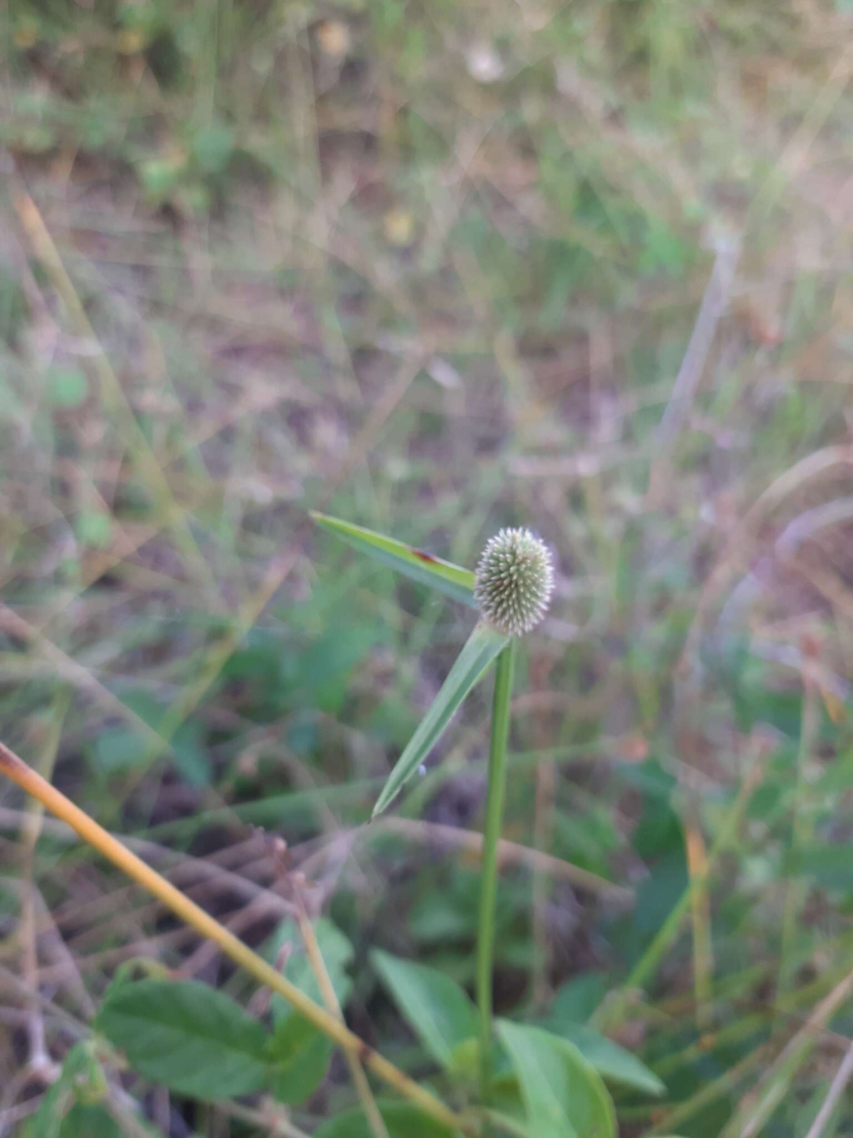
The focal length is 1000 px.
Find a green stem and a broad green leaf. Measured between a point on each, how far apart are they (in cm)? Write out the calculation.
Green stem: pixel (490, 865), depth ≈ 10.0 cm
Broad green leaf: pixel (443, 707), depth ≈ 8.6 cm
Difference in the image plane ≈ 1.8 cm
Depth difference = 10.0 - 8.6 = 1.4 cm
Distance = sqrt(difference in the image plane^2 + depth difference^2) = sqrt(1.8^2 + 1.4^2) = 2.3 cm
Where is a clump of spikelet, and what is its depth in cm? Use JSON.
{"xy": [514, 582], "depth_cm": 10.0}
